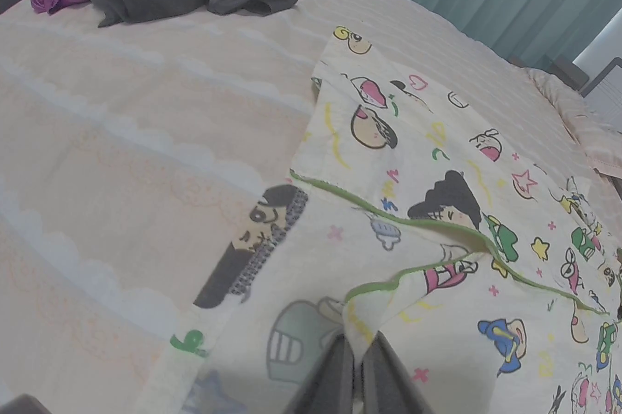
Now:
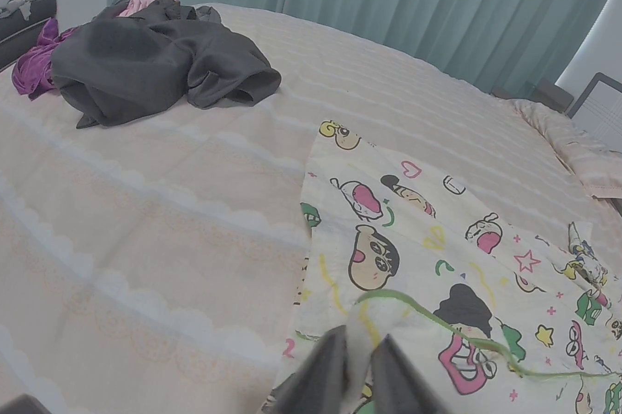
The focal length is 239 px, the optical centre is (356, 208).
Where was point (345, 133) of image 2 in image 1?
[358, 39]
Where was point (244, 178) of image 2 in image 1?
[259, 61]
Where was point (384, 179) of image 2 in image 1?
[392, 82]
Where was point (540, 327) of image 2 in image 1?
[537, 239]
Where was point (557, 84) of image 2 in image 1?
[575, 62]
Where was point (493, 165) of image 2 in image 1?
[498, 108]
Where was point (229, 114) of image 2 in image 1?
[247, 19]
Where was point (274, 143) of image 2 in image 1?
[289, 42]
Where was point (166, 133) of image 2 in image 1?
[187, 28]
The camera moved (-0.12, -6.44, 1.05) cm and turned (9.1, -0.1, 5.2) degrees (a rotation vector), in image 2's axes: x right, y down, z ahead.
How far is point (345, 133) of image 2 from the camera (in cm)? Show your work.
Match in image 1: (358, 39)
Lens distortion: too large to triangulate
Depth by eye ≈ 23.1 cm
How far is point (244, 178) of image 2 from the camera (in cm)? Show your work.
Match in image 1: (259, 61)
Lens distortion: too large to triangulate
Depth by eye ≈ 18.3 cm
